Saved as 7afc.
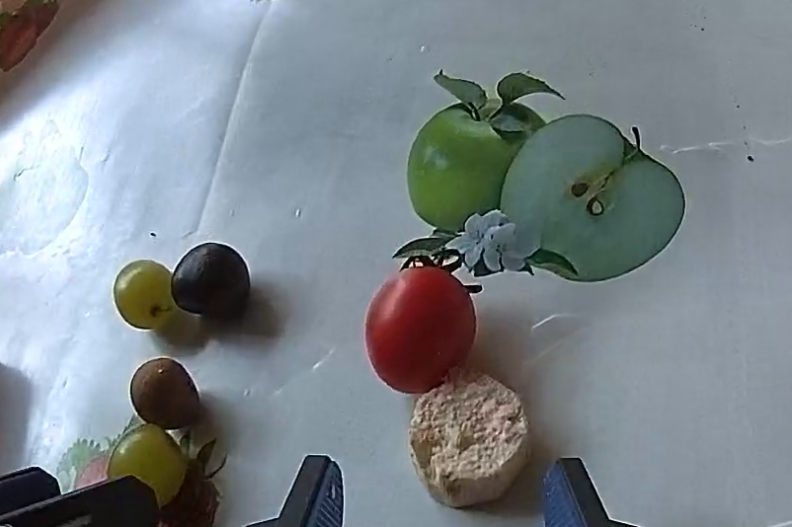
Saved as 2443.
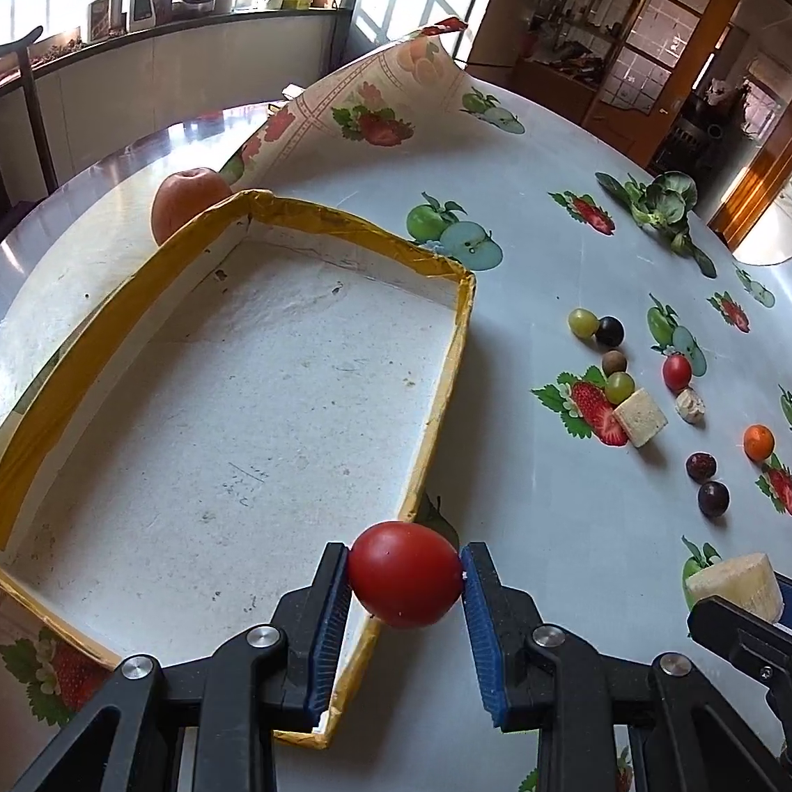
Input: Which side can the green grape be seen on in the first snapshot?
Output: left
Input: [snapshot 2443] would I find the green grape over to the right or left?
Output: right
